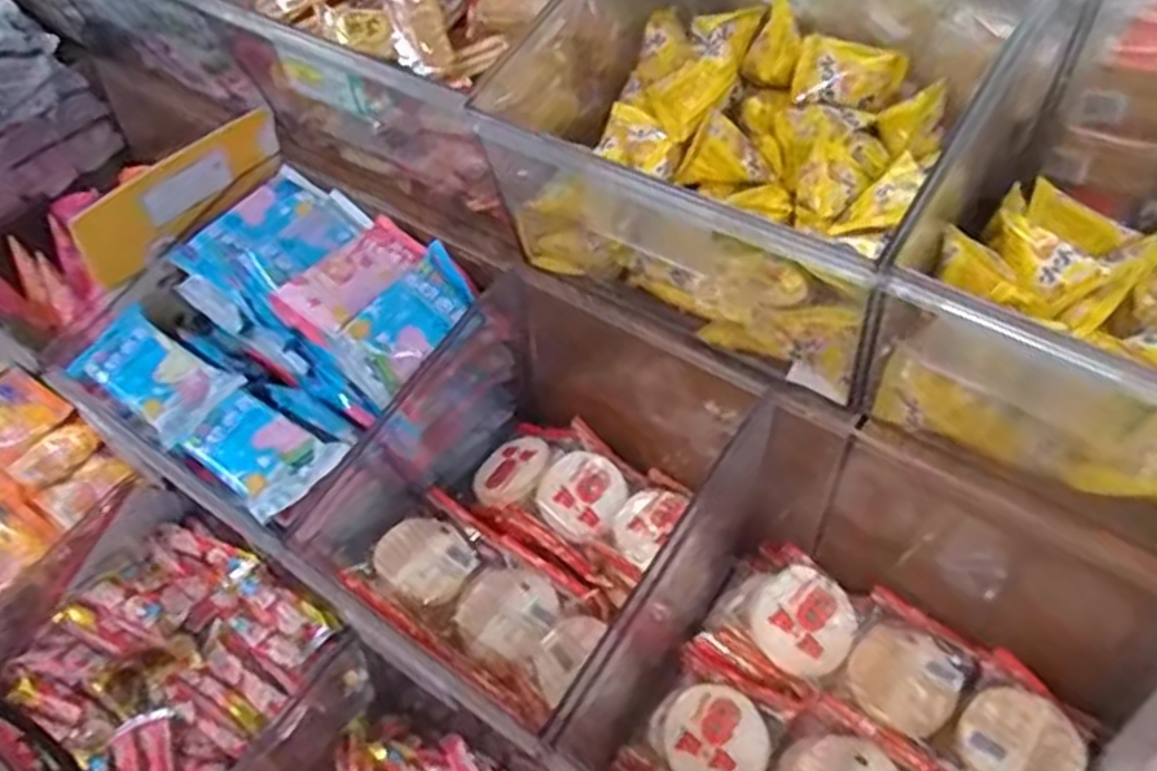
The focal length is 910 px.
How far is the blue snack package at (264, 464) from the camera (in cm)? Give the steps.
Opposite edges: (217, 405), (310, 489)
Real size: about 9.5 cm
Size in the image = sqrt((310 - 217)^2 + (489 - 405)^2) = 125 px
Depth = focal length * real size / size in the image = 910 * 9.5 / 125 = 69.2 cm
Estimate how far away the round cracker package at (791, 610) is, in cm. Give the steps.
Opposite edges: (729, 583), (845, 661)
Real size: about 10.7 cm
Size in the image = sqrt((845 - 729)^2 + (661 - 583)^2) = 140 px
Depth = focal length * real size / size in the image = 910 * 10.7 / 140 = 69.5 cm
